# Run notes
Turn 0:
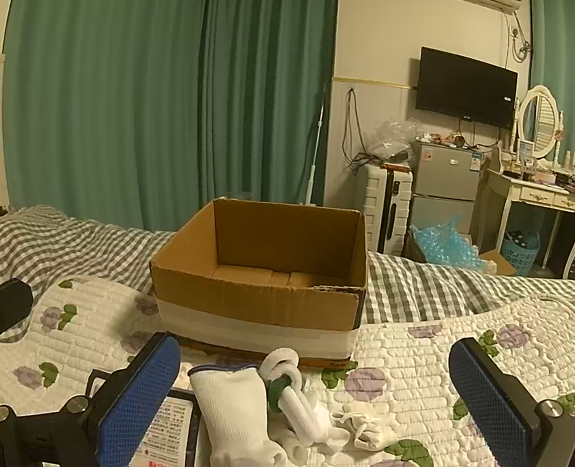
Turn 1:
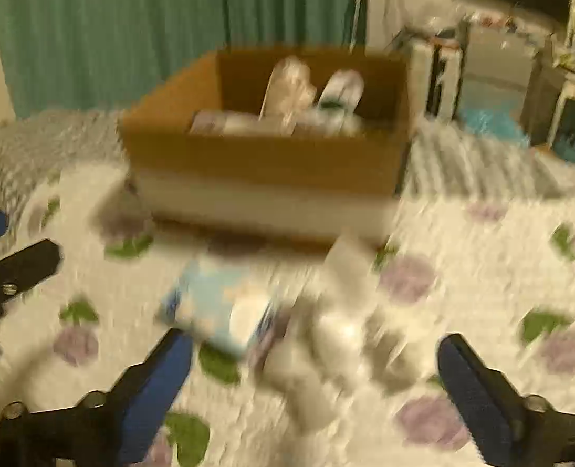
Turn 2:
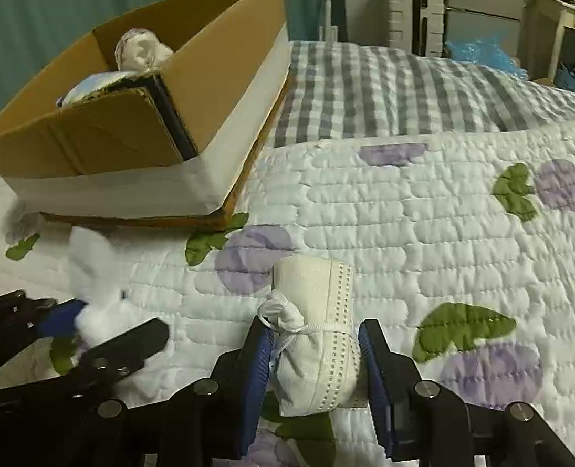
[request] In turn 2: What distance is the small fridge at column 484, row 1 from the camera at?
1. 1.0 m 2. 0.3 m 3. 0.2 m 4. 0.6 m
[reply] 1
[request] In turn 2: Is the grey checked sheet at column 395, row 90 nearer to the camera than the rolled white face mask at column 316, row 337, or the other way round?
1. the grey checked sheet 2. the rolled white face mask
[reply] 2
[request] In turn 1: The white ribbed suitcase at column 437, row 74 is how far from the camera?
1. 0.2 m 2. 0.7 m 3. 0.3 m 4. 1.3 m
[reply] 4
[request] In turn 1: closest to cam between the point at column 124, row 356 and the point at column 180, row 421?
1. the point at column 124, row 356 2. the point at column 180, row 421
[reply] 2
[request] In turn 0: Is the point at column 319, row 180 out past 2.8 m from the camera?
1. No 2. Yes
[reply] 1
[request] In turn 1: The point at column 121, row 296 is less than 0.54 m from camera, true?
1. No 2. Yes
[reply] 2
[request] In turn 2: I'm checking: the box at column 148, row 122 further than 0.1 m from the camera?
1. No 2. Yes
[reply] 2
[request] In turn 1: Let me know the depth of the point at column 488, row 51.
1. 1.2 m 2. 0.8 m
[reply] 1
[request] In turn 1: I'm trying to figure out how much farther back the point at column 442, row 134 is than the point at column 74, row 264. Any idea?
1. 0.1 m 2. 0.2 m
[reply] 1
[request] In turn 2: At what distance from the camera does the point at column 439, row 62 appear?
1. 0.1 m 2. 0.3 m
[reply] 2
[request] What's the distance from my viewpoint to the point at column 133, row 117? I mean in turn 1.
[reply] 0.2 m
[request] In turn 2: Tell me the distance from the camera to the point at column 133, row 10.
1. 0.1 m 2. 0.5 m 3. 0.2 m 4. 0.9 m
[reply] 3
